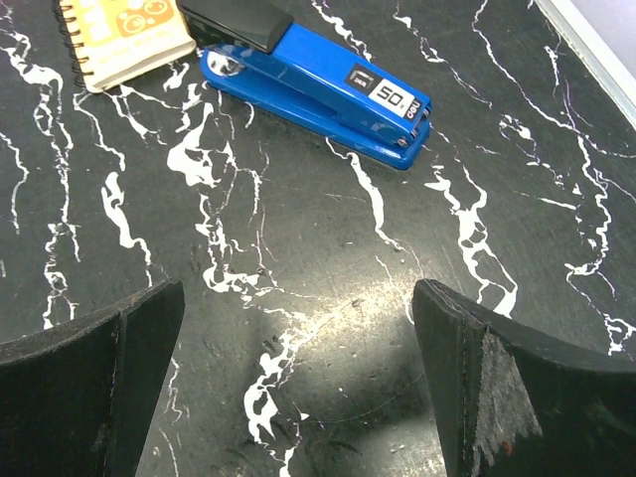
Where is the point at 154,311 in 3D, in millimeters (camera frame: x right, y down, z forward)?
(-51, 21, 120)

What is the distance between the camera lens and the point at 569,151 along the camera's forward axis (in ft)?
0.70

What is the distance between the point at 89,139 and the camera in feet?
0.83

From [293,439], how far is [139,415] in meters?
0.10

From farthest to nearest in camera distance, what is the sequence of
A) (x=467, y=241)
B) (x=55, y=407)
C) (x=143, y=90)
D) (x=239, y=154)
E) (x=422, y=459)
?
(x=143, y=90), (x=239, y=154), (x=467, y=241), (x=422, y=459), (x=55, y=407)

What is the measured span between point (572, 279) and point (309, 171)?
14.9cm

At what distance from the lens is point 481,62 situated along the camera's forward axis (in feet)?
0.77

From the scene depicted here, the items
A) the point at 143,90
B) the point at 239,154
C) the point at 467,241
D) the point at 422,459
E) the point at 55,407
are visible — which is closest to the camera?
the point at 55,407

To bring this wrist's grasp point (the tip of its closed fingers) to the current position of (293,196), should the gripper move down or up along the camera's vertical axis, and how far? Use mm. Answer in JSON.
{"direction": "up", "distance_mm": 43}

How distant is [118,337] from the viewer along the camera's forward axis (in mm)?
97

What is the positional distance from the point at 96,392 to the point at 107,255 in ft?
0.53

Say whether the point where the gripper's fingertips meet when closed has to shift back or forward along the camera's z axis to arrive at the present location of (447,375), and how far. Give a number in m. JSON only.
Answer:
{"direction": "back", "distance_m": 0.037}

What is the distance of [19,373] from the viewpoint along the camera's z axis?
64 mm

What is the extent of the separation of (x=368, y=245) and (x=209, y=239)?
9.0 centimetres

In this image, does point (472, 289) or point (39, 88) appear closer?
point (472, 289)

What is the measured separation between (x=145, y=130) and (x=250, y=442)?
7.70 inches

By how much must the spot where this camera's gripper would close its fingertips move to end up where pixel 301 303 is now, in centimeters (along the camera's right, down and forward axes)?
(-0.1, 1.6, 5.8)

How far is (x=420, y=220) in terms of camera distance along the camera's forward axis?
0.21 meters

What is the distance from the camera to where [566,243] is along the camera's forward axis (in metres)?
0.20

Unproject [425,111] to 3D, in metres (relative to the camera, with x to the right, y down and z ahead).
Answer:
(0.054, -0.066, 0.198)

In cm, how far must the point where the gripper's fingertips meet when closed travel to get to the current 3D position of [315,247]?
6.7

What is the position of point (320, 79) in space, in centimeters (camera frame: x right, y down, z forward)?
(0.1, -8.0, 19.3)

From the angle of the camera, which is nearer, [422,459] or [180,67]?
[422,459]

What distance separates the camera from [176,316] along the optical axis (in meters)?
0.14

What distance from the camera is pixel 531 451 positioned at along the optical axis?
7.4 centimetres

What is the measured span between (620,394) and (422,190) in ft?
0.57
